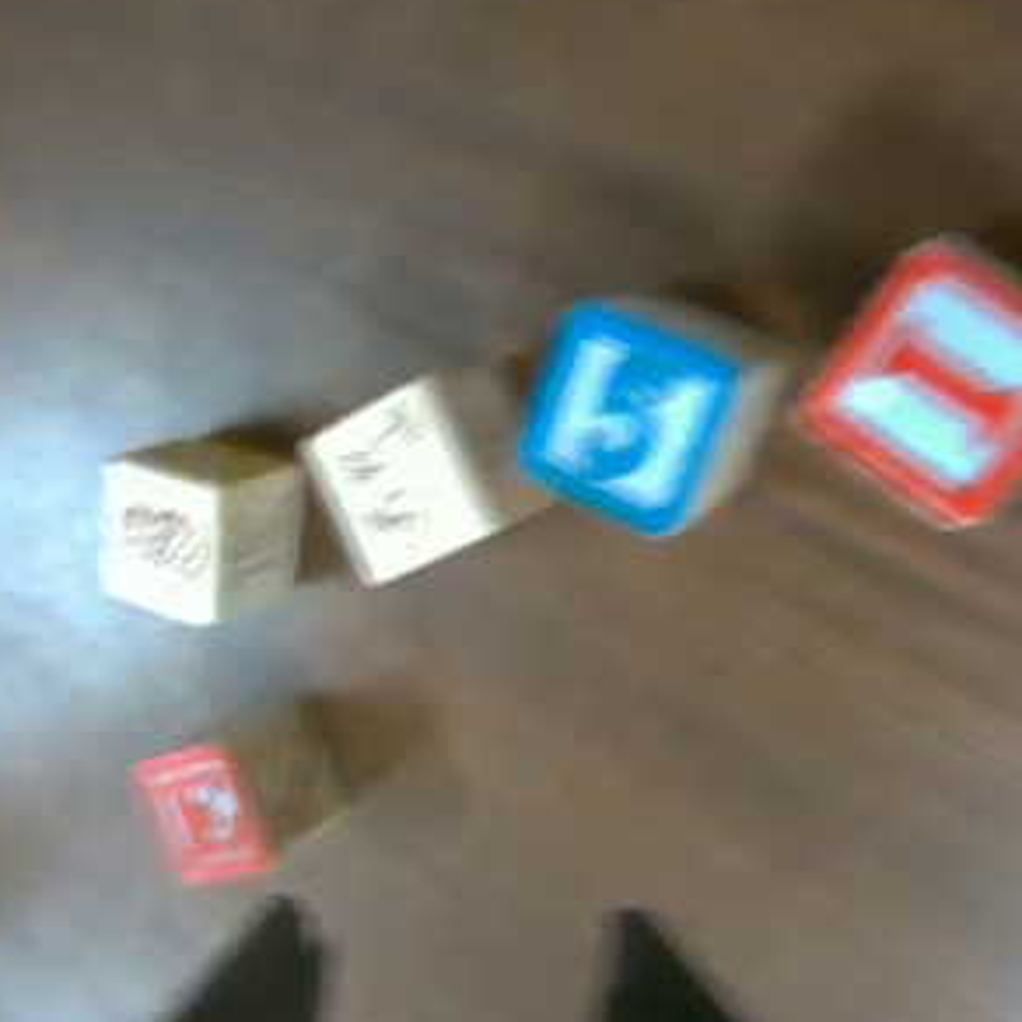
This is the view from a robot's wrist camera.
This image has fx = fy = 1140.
Supposing the image were spun a quarter turn twice, would the cube at <201, 495> lie to the left or right of the pale wooden block at <411, 460>?
Right.
After trading the spots of the cube at <201, 495> and the pale wooden block at <411, 460>, which way would the cube at <201, 495> have moved in the picture, left or right?
Right.
